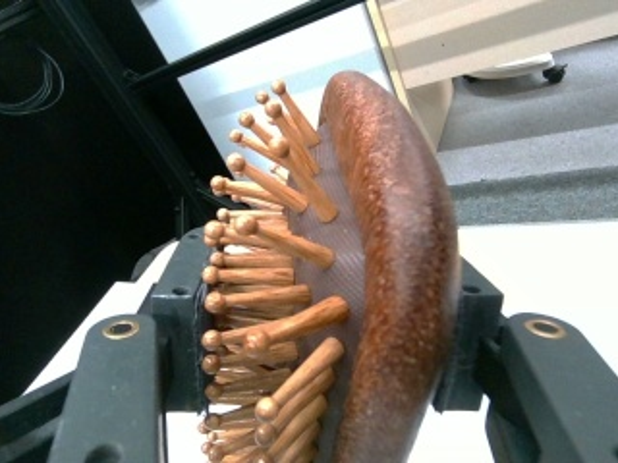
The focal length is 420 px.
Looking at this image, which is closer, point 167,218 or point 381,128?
point 381,128

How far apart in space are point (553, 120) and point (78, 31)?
4.915 ft

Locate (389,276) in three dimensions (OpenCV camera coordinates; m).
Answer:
(0.012, 0.007, 0.063)

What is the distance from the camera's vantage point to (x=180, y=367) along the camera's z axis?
0.079m

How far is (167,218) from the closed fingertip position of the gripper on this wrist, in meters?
1.553

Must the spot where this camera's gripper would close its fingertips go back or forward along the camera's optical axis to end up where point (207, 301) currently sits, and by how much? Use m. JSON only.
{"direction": "back", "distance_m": 0.032}

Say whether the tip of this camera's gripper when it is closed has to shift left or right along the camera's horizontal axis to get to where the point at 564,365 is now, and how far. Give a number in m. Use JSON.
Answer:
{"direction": "right", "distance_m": 0.041}

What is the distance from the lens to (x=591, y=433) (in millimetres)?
56

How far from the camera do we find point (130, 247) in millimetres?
1459

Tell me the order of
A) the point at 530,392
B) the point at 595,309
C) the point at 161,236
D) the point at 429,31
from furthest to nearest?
the point at 161,236, the point at 429,31, the point at 595,309, the point at 530,392

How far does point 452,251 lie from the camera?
0.065 meters

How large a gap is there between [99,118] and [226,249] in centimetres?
145.3

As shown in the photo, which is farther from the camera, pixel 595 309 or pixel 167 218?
pixel 167 218

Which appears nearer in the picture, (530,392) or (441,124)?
(530,392)

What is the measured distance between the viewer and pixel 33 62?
1.169 meters

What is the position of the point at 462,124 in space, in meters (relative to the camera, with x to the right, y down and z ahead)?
(0.573, -0.405, 1.643)

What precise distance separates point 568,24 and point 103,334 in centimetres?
131.5

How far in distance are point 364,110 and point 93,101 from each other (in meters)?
1.479

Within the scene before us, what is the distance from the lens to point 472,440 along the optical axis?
9.12 inches

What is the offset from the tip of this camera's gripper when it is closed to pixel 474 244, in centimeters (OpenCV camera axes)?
(13.6, 0.4, 24.4)

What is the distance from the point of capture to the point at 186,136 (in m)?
1.370

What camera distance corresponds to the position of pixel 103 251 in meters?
1.379

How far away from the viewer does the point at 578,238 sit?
1.068 feet

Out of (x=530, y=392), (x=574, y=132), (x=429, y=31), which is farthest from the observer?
(x=574, y=132)

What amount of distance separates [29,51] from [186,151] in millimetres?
541

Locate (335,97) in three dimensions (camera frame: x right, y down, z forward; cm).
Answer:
(0.5, -2.8, 8.7)

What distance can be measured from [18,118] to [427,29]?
3.920 ft
